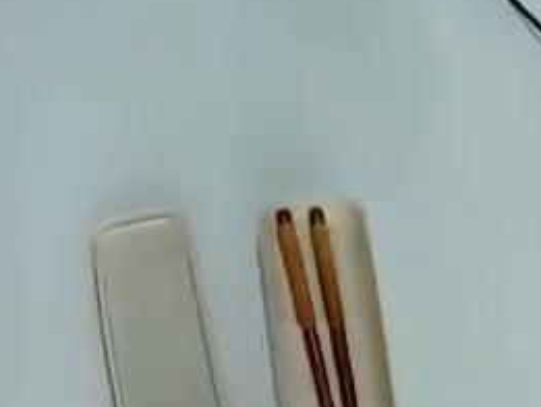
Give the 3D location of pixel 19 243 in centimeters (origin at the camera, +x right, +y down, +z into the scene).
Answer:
(-14.2, 1.7, 22.0)

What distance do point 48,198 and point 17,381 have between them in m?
0.104

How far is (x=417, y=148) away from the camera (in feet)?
0.871

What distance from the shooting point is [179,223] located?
0.230 metres

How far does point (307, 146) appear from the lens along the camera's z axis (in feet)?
0.847

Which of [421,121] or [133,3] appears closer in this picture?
[421,121]

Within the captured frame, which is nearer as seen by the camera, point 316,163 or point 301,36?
point 316,163

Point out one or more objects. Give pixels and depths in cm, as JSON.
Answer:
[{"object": "cutlery case", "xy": [376, 349], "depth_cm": 20.4}, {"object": "white table", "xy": [222, 73], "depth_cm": 27.9}]

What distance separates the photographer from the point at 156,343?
0.202 metres

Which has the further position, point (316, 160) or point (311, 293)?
point (316, 160)

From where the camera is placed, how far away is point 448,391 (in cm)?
20.2

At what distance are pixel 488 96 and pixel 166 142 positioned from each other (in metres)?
0.230

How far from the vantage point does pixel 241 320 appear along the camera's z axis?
210 mm

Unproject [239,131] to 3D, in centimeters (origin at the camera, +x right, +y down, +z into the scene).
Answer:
(-1.8, -4.3, 25.9)

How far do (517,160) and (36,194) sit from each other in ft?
1.020

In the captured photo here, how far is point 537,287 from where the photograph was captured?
0.232 meters

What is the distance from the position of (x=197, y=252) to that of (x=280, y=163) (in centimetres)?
7.0

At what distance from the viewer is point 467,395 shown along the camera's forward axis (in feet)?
0.661
